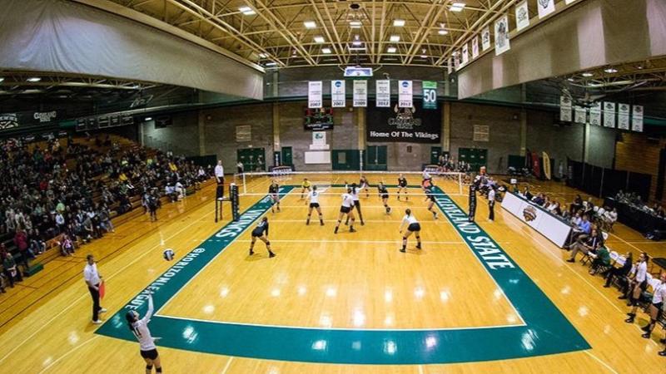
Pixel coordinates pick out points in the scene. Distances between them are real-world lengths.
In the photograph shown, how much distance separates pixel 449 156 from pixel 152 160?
26.3m

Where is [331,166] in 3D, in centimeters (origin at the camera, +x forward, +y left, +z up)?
(3809, 12, 199)

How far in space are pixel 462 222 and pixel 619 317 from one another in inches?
369

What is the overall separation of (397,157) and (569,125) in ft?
51.7

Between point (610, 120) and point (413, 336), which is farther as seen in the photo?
point (610, 120)

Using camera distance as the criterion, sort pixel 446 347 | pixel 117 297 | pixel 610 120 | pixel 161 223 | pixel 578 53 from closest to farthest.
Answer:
pixel 446 347 → pixel 117 297 → pixel 578 53 → pixel 161 223 → pixel 610 120

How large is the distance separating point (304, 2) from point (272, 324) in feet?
54.1

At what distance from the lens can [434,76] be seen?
36.9m

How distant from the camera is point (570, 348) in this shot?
28.6ft

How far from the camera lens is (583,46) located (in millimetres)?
13984

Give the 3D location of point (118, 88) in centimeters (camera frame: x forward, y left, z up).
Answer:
(3456, 1902, 875)

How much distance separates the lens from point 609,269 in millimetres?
12172

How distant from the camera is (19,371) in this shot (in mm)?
8484

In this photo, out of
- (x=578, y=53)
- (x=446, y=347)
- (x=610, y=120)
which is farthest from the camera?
(x=610, y=120)

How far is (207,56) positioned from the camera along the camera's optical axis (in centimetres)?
2291

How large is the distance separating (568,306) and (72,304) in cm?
1425

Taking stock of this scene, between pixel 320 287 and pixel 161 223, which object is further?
pixel 161 223

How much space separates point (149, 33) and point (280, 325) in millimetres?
14396

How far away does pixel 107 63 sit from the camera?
14664 mm

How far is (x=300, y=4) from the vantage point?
19.2 m

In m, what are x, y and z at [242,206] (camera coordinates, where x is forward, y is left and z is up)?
(23.52, 5.45, -1.18)

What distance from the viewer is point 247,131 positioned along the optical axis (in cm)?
3822

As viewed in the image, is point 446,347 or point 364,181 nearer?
point 446,347
